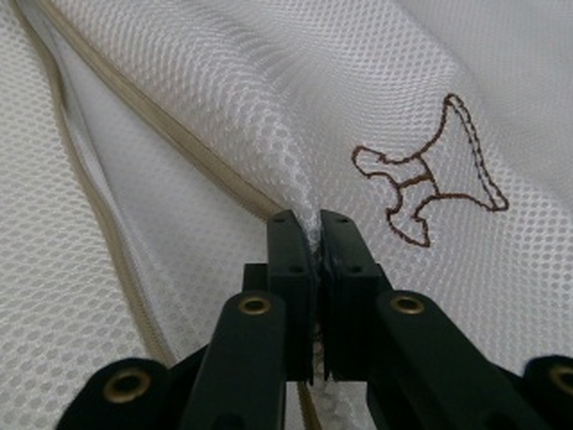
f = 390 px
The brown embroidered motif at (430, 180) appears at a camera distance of 7 inches.
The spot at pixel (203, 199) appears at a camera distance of 5 inches.
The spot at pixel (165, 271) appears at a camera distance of 5 inches.
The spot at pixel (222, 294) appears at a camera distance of 5 inches.
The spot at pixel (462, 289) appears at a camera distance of 7 inches.
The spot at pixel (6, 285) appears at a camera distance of 4 inches.
